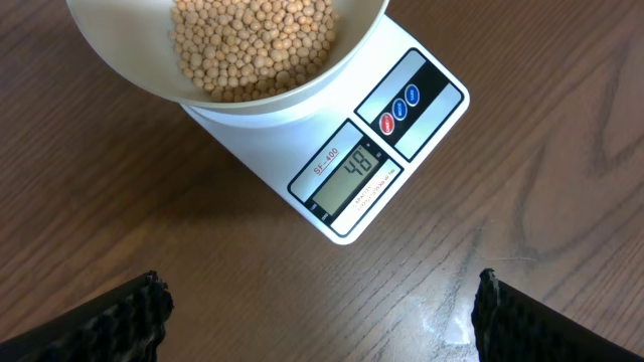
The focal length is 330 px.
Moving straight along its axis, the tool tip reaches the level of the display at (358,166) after fifteen centimetres.
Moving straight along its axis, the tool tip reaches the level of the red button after seventeen centimetres.
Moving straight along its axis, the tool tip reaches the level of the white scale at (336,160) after fifteen centimetres.
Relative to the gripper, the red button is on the right.
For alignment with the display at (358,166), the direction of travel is right.
